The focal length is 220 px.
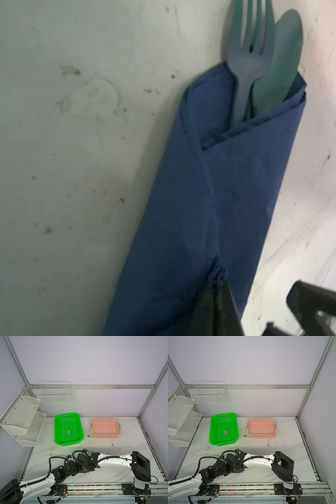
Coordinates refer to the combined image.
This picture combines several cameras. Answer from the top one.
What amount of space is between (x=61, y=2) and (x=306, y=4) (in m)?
0.18

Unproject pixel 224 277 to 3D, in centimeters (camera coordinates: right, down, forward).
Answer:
(2.4, 4.4, 9.3)

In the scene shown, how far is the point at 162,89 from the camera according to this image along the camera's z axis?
0.305 ft

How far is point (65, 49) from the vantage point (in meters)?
0.07

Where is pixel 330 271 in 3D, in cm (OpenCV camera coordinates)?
(30.7, 18.6, 37.3)

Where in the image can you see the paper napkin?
(214, 184)

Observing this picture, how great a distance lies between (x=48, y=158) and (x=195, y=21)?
0.07 metres

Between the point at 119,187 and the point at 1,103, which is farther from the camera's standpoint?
the point at 119,187

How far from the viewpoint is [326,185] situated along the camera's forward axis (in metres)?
0.27

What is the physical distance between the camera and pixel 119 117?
85mm

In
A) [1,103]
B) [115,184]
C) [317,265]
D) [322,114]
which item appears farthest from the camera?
[317,265]

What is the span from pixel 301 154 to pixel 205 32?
0.15 metres

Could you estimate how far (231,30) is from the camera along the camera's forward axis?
10.7cm

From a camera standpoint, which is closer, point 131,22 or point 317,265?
point 131,22

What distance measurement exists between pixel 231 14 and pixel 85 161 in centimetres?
9.3

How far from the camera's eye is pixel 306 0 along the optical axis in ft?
0.51

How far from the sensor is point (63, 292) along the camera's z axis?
0.09 m

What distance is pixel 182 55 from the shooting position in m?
0.10
